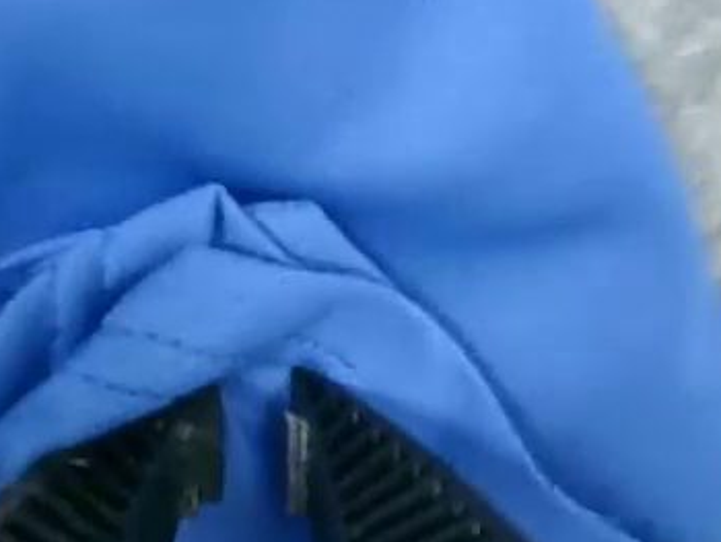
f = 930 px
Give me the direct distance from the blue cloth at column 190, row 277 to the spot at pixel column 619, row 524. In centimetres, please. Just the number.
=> 6.8
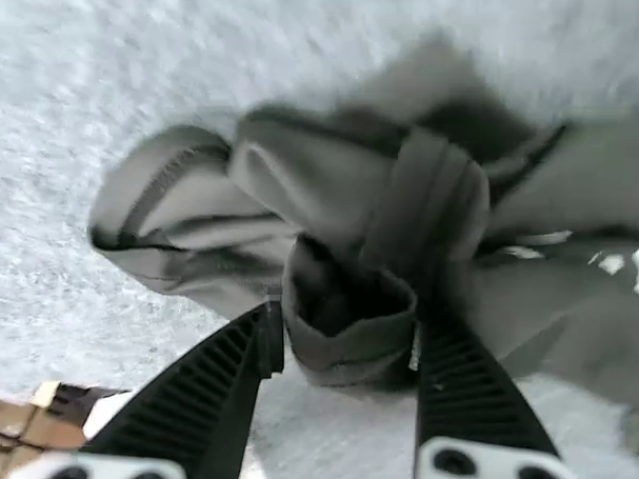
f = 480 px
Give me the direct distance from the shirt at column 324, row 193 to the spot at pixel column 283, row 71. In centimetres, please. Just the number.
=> 4.0
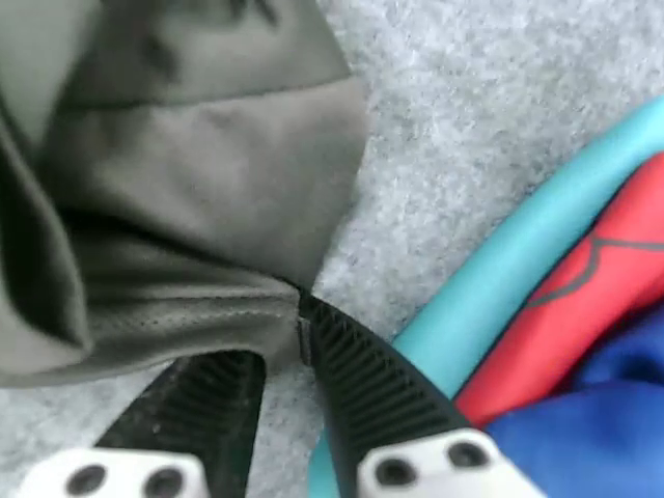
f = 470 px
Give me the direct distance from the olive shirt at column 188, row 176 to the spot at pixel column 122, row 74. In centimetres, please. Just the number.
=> 2.4
